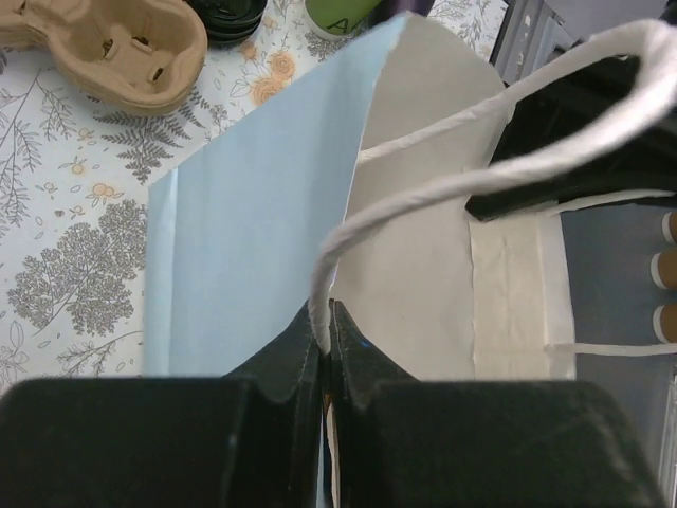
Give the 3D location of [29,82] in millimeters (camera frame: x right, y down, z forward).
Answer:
(-256, -150, 349)

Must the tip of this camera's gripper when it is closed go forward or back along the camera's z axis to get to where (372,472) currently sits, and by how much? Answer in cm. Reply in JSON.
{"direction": "back", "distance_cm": 11.4}

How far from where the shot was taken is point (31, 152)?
13.48 inches

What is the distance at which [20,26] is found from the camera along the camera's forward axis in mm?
300

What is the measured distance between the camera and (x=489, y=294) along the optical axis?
24.2 cm

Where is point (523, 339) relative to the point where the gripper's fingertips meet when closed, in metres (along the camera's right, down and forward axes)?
(0.102, 0.024, 0.066)

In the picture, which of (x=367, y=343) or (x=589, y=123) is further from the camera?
(x=589, y=123)

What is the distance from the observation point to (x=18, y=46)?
1.030ft

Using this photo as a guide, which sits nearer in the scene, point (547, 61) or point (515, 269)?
point (515, 269)

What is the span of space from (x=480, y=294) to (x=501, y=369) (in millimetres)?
46

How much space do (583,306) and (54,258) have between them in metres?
0.66

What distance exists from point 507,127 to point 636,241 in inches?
24.12

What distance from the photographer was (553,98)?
20.9cm

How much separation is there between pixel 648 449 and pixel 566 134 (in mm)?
638

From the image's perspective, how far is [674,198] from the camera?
0.20 m

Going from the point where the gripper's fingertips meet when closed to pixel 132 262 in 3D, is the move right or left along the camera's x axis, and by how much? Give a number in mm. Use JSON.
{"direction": "left", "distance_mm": 172}

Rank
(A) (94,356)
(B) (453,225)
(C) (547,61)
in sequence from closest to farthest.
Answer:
(B) (453,225) < (A) (94,356) < (C) (547,61)

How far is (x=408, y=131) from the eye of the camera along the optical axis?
21.0cm

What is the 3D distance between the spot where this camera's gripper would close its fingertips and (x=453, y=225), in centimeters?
13.5

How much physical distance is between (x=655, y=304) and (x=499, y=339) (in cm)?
63.0

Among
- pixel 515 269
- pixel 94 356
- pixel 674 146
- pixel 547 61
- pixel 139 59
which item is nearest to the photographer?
pixel 674 146

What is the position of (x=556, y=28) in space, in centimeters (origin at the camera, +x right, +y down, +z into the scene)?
(37.2, -37.6, 67.2)

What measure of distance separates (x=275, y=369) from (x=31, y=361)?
33.4 centimetres

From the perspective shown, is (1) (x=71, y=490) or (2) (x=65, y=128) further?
(2) (x=65, y=128)

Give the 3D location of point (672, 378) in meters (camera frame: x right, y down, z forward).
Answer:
(0.554, 0.195, 0.664)

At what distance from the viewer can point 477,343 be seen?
242 millimetres

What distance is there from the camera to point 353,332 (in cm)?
10.6
